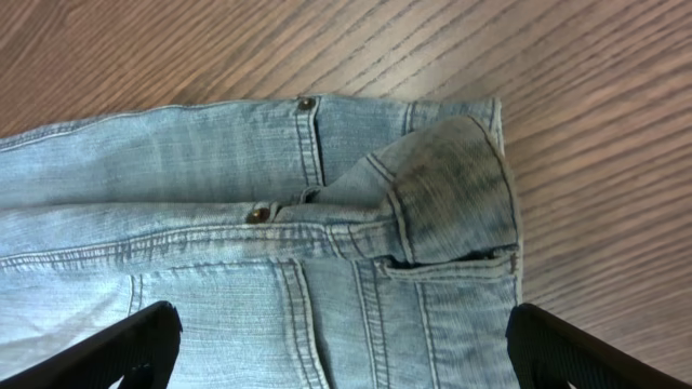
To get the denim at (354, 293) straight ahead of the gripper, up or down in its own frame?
down
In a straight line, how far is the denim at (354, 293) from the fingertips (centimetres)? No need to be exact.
10 centimetres
